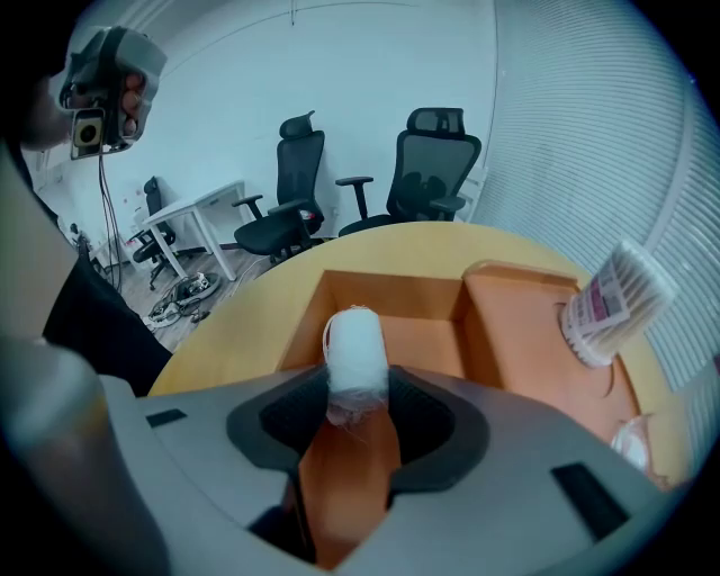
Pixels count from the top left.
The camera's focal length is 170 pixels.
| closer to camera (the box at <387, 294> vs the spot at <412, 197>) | the box at <387, 294> |
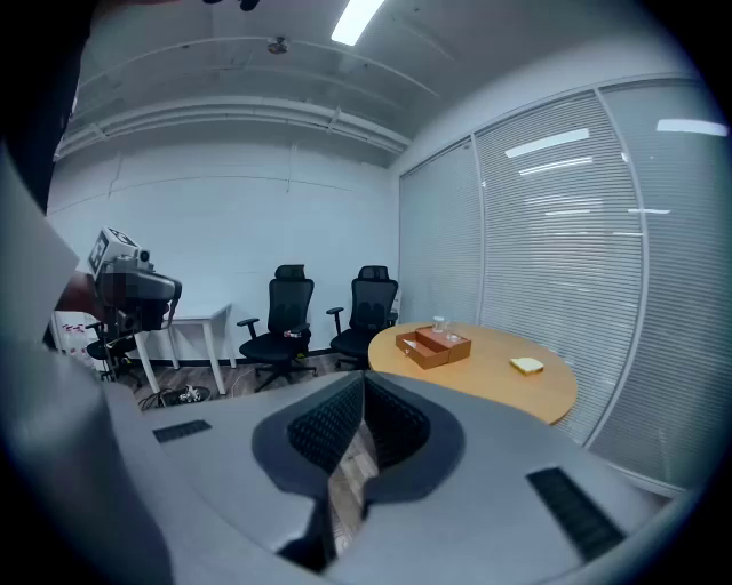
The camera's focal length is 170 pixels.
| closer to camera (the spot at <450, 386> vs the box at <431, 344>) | the spot at <450, 386> |
